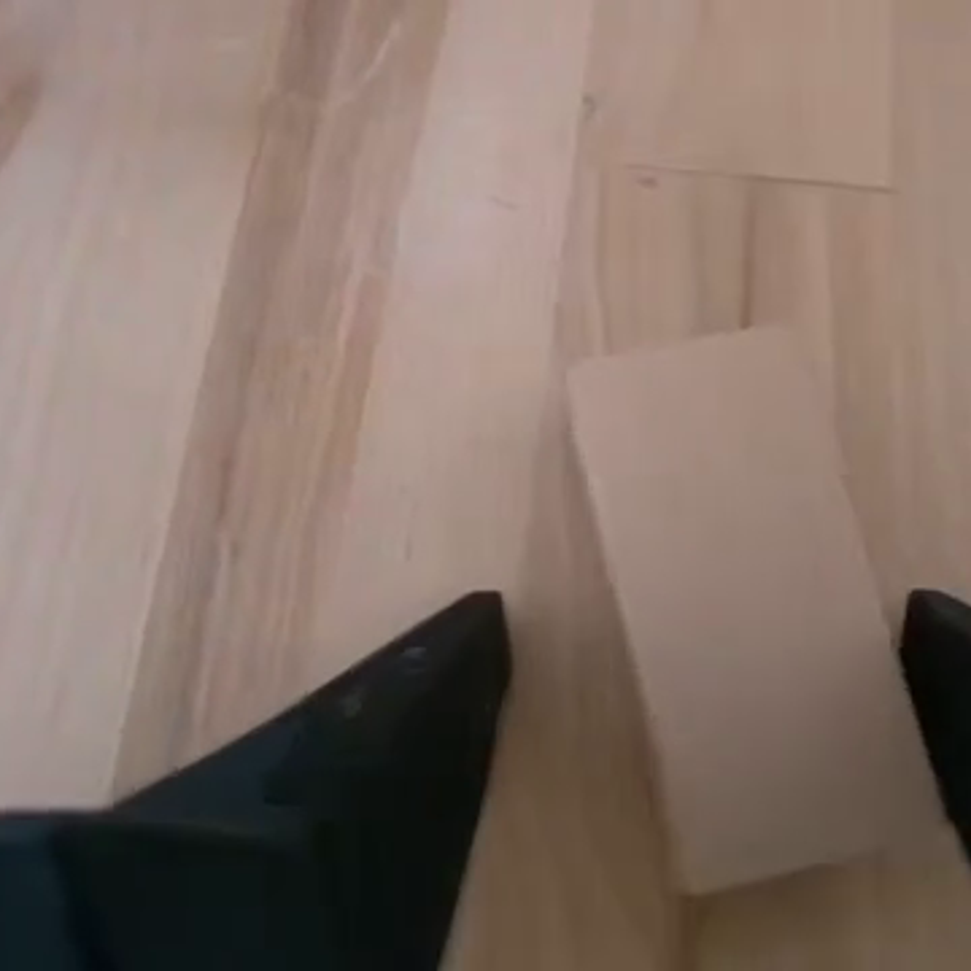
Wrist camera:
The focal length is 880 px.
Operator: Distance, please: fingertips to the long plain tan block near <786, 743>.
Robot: 2 centimeters
